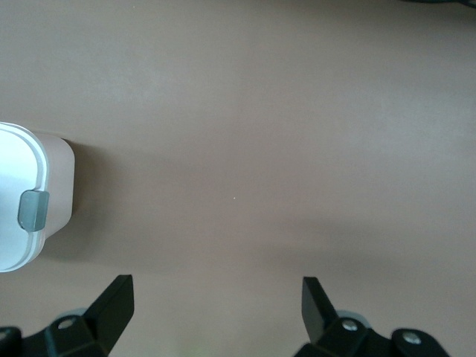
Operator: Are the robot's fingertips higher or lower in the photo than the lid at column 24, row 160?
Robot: lower
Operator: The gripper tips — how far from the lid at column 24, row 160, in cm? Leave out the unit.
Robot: 44.5
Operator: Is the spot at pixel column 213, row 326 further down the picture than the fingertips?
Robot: yes
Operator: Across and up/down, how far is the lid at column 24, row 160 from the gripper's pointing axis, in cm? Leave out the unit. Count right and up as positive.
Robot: -32.6, 5.7
